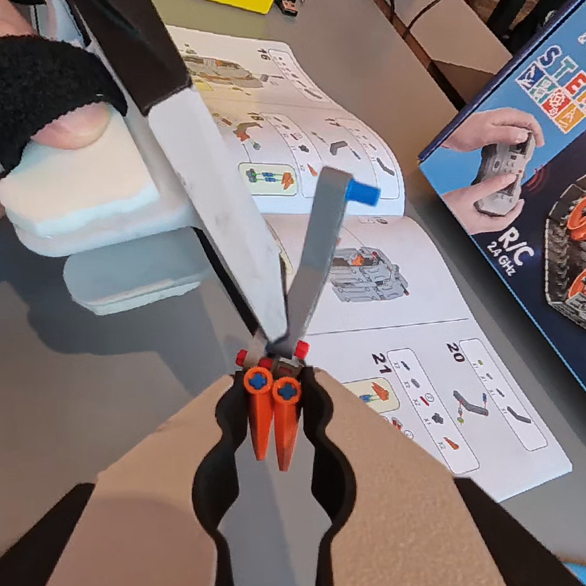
<question>Please tell me the depth of the spot at pixel (x=3, y=35) as seen from the camera. Give it in cm. Tell me briefly.</question>
<answer>Depth: 14.9 centimetres.</answer>
<question>Along the camera's depth axis, how much farther is the spot at pixel (x=256, y=331) than the spot at pixel (x=445, y=489)? Give it in cm. Tell me briefly.</question>
<answer>Something like 6.2 centimetres.</answer>
<question>What's the 3D distance the spot at pixel (x=93, y=443) to the spot at pixel (x=222, y=564)? Give it in cm. Tell me briefly.</question>
<answer>About 12.8 centimetres.</answer>
<question>Which is the more distant of the spot at pixel (x=93, y=443) and the spot at pixel (x=222, y=564)? Tell me briefly.</question>
<answer>I'd go with the spot at pixel (x=93, y=443).</answer>
